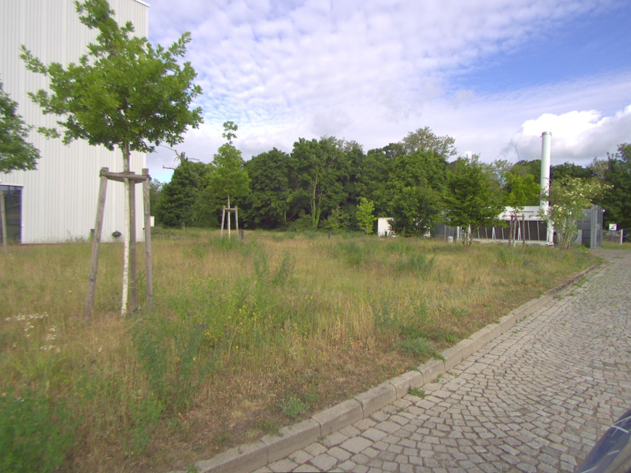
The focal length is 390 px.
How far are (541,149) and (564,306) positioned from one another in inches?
1295

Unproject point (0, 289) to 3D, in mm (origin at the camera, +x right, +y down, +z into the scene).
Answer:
(-5630, 912, 6934)

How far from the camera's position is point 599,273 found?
13.9m

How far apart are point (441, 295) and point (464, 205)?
11457mm

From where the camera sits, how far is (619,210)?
53.4 m

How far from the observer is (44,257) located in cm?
1003

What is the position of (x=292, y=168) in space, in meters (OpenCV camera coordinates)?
(-4.63, -13.36, 79.52)

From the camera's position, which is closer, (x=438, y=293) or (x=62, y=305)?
(x=62, y=305)

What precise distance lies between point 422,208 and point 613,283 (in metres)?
26.2

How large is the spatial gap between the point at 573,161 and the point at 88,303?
234 feet

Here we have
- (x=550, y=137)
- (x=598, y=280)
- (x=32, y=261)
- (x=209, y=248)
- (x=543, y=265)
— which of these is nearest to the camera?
(x=32, y=261)

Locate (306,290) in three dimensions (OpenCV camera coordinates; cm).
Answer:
(-16, 92, 692)

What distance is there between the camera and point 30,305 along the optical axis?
528 cm

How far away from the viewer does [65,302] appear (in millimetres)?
6093

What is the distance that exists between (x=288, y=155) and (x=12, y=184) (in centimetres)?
5883

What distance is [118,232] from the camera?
73.9ft

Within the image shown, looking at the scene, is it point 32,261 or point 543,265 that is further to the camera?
point 543,265

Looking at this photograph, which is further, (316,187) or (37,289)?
(316,187)

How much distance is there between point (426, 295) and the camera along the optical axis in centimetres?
738

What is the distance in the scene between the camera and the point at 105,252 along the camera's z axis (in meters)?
12.0

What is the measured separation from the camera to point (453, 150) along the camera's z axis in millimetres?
72622

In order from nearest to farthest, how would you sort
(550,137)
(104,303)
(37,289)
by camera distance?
(104,303) < (37,289) < (550,137)

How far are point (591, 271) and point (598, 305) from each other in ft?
24.3
